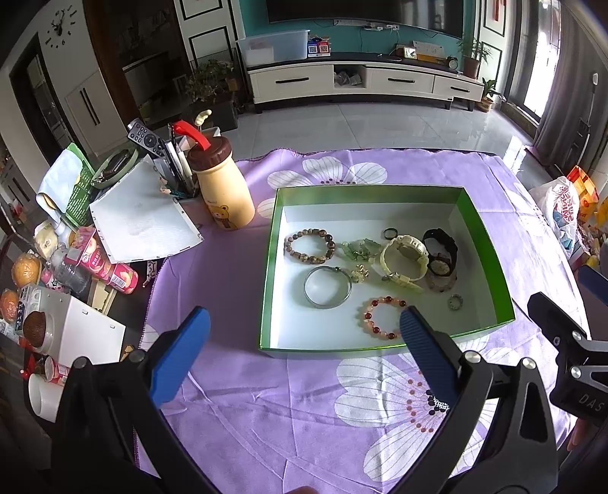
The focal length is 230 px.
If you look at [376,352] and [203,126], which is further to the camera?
[203,126]

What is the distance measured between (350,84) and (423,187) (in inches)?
64.23

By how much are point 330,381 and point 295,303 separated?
10.7cm

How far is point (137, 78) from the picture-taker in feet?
5.721

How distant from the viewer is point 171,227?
31.0 centimetres

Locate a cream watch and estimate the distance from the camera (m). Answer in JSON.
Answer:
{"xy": [405, 258], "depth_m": 0.300}

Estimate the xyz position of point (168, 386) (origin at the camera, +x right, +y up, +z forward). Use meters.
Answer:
(-0.050, -0.053, 0.062)

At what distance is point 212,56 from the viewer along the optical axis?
1.322 meters

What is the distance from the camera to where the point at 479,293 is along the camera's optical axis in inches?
9.55

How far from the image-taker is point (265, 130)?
144.4cm

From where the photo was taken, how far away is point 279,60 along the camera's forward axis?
4.205ft

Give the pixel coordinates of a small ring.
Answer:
(454, 302)

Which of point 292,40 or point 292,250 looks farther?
point 292,40

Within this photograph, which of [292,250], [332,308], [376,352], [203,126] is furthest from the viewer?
[203,126]

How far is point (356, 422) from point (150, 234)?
36.5cm

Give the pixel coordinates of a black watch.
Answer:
[441, 250]

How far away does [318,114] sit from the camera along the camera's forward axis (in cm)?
150.5

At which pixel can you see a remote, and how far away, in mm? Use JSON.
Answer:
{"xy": [146, 138], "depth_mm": 346}

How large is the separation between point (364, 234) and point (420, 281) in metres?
0.106

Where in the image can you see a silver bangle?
(328, 287)

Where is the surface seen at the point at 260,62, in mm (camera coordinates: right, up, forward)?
(-303, 1246, 1262)

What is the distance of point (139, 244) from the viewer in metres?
0.267

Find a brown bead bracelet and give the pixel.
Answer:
(310, 246)
